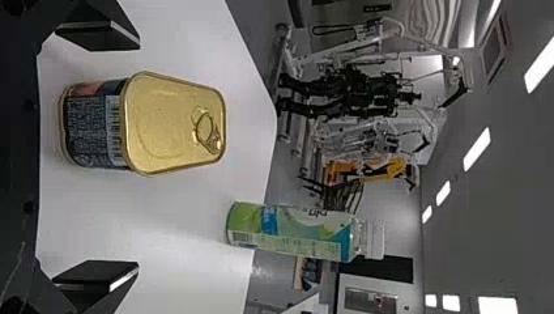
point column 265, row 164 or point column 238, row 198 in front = Point column 238, row 198
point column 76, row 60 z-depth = 165 mm
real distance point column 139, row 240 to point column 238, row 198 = 173 mm
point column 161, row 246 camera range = 240 mm
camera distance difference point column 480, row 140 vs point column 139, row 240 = 4557 mm
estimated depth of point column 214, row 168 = 318 mm
